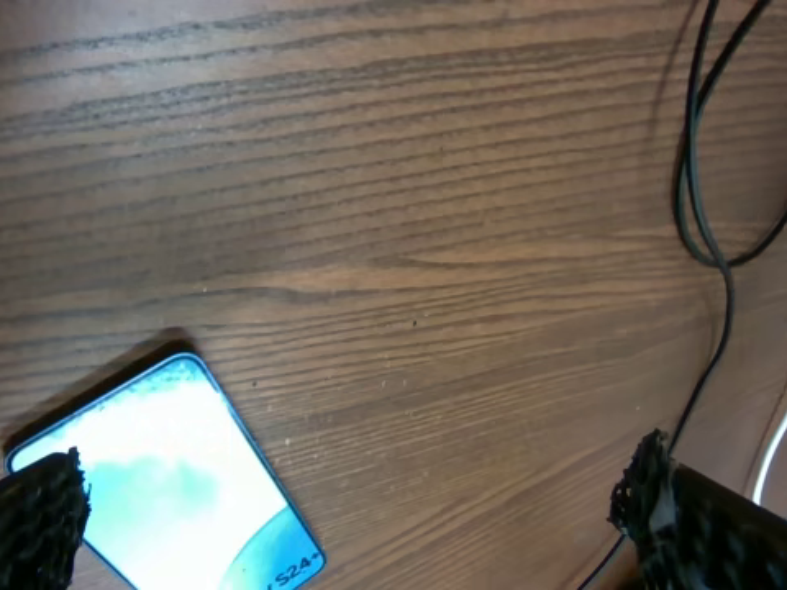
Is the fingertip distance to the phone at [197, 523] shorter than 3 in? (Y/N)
N
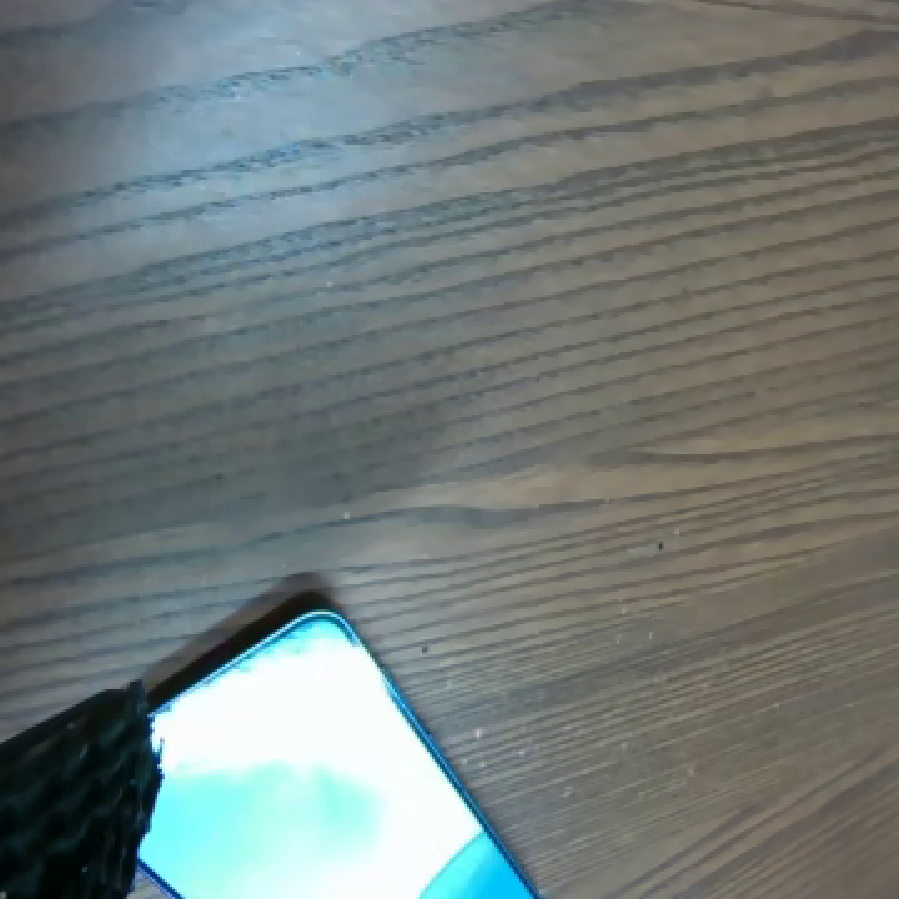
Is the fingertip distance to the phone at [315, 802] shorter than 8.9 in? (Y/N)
Y
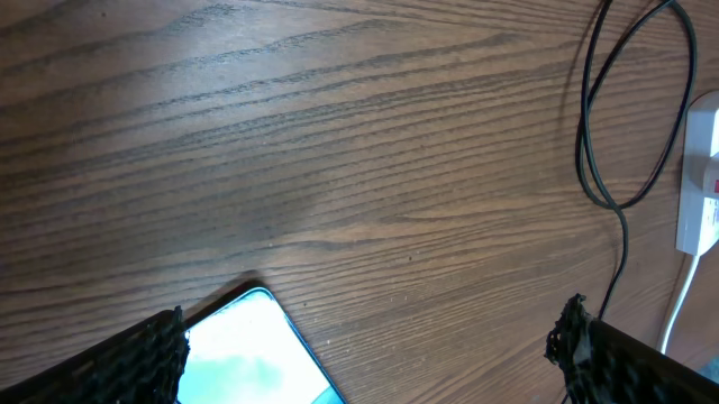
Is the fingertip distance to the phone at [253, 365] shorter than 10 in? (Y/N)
Y
